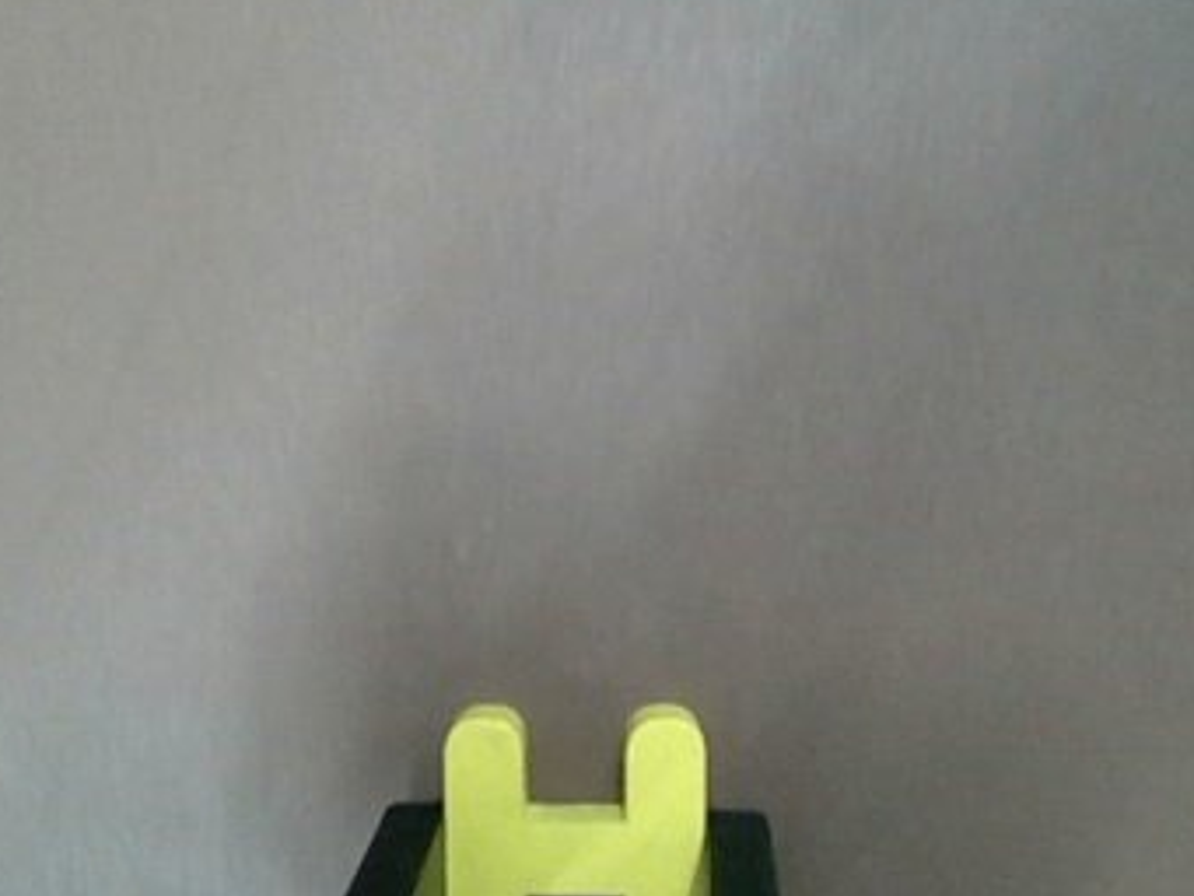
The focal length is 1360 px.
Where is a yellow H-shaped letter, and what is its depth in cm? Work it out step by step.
Pixel: (519, 852)
Endpoints: (446, 852), (705, 852)
Span in the image = 705 - 446 = 259 px
Actual span ≈ 2.9 cm
Depth = focal length * actual span / span in the image = 1360 * 2.9 / 259 = 15.2 cm
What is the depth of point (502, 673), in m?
0.159
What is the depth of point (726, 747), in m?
0.158
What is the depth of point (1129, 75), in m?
0.155
